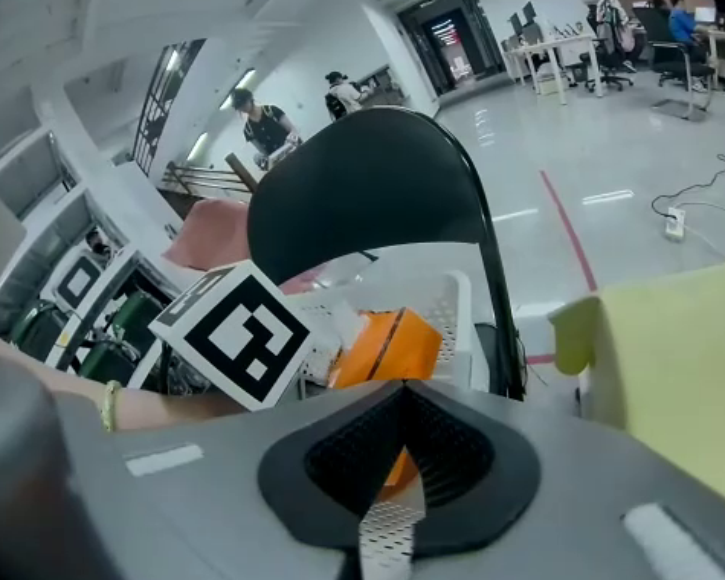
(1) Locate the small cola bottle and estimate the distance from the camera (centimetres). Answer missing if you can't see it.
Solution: missing
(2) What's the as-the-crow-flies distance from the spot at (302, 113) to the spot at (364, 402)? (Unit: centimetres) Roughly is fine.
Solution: 483 cm
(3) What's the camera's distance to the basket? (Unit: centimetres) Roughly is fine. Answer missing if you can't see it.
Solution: 25 cm
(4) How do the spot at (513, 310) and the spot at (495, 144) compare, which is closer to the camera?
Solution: the spot at (513, 310)
